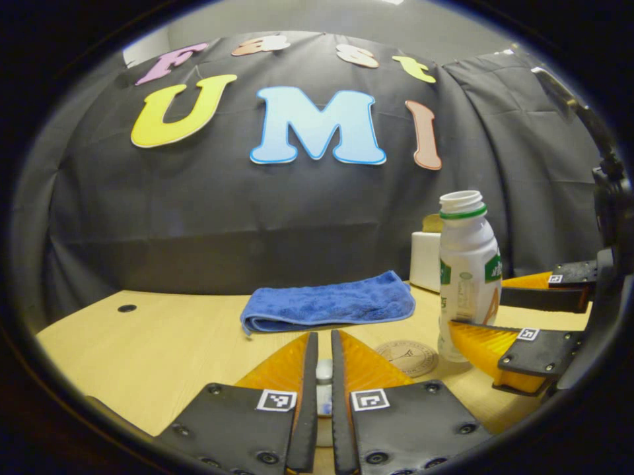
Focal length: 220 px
The range from the camera to point (175, 351) is 24.2 cm.
Point (300, 288) lies at roughly 55.3 cm from the camera.
Looking through the camera, point (469, 254) is about 14.8 cm away.
